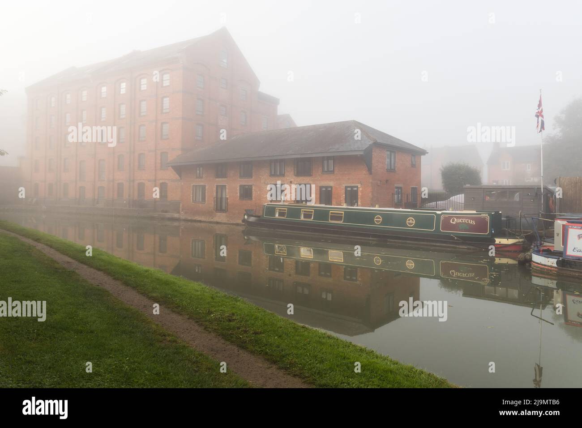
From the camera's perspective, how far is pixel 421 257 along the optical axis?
1515 centimetres

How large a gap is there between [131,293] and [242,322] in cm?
275

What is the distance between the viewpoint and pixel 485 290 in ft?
33.5

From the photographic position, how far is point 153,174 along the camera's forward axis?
35.2 m

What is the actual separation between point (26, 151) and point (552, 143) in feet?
210

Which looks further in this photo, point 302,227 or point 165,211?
point 165,211

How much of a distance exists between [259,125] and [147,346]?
39.8 meters

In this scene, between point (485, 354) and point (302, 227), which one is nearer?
point (485, 354)

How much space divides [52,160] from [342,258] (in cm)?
4553

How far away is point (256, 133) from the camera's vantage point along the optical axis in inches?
1241

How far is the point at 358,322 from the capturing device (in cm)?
763

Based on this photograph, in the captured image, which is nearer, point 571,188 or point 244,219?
point 571,188

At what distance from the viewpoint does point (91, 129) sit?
42031 millimetres

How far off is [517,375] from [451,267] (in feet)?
26.7

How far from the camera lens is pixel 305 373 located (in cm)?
474

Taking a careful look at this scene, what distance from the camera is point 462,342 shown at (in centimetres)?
669

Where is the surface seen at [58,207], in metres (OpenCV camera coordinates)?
(-24.56, -0.64, 41.09)

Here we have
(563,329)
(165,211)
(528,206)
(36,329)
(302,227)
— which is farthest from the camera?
(165,211)

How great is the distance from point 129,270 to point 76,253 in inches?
108

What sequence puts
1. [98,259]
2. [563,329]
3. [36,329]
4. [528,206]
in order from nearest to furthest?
[36,329], [563,329], [98,259], [528,206]

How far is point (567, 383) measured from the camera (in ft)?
17.3

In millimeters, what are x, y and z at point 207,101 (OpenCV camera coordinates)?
(-7753, -10455, 36062)
